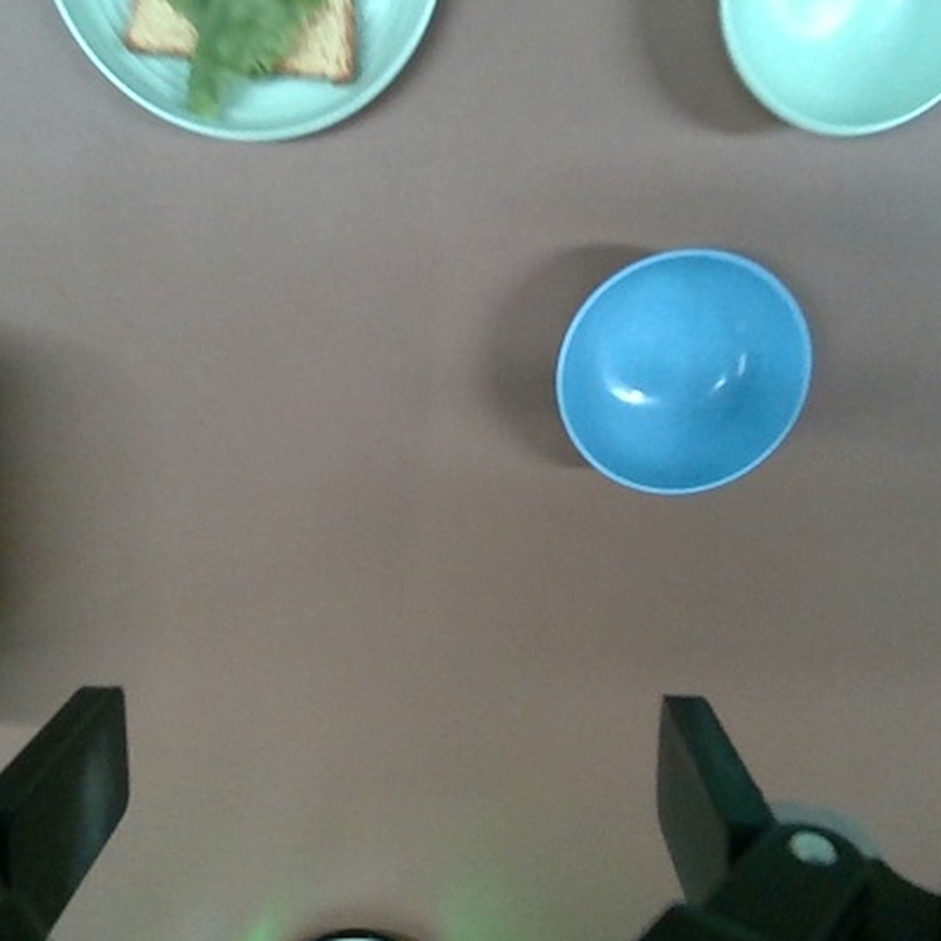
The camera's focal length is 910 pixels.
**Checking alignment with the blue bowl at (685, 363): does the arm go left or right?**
Right, judging by the image.

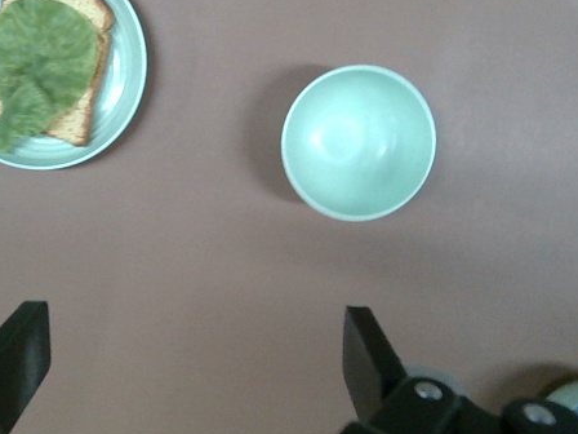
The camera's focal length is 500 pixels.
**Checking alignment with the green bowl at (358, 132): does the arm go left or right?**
Right, judging by the image.

